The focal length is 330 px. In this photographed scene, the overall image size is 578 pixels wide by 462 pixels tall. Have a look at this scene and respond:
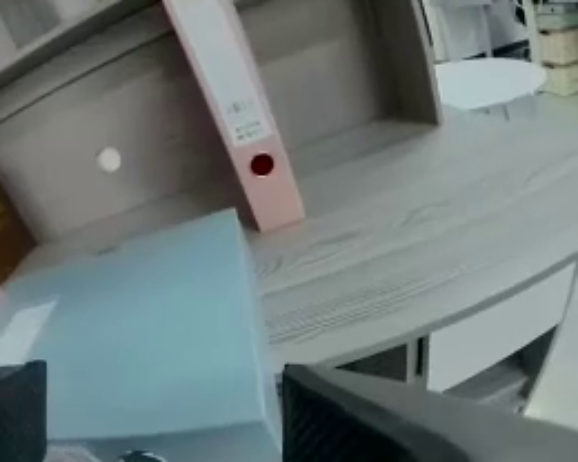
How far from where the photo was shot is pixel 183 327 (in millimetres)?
222

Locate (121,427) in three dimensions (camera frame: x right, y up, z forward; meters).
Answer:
(-0.084, -0.112, 0.156)

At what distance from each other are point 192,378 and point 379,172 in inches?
14.46

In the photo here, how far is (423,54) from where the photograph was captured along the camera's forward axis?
485 millimetres

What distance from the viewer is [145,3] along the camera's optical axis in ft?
1.383

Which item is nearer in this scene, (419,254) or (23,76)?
(419,254)

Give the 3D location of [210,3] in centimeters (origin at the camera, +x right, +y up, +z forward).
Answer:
(-6.3, 22.2, 28.2)

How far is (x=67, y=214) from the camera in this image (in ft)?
1.957

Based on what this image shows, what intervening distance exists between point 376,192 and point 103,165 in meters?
0.487

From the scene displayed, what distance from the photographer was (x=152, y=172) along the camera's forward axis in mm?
601

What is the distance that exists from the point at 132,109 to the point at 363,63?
43.1cm

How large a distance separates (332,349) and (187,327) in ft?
0.349

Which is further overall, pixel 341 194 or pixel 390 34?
pixel 390 34

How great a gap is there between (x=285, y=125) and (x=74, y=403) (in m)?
0.555

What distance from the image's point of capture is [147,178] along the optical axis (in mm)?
605

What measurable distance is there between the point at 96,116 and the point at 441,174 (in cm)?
55.9

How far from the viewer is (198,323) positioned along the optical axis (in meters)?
0.223

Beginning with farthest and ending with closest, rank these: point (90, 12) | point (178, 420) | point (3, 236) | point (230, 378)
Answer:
point (3, 236)
point (90, 12)
point (230, 378)
point (178, 420)

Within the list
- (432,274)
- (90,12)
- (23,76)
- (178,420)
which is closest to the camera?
(178,420)

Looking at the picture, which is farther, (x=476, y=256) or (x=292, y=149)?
(x=292, y=149)

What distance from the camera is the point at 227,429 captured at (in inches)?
6.13

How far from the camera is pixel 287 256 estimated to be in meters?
0.360

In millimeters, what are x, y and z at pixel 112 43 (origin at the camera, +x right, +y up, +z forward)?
(-279, 325, 462)
